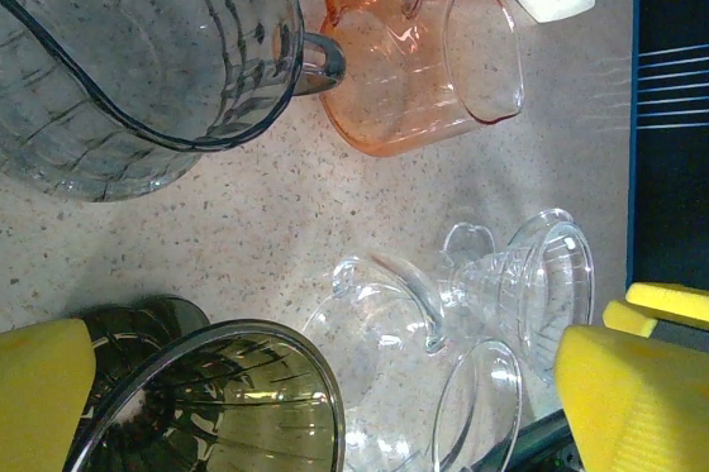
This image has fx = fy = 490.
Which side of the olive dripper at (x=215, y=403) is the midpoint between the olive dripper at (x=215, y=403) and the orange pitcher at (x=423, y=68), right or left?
right
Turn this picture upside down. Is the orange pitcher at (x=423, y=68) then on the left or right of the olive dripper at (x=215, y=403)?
left
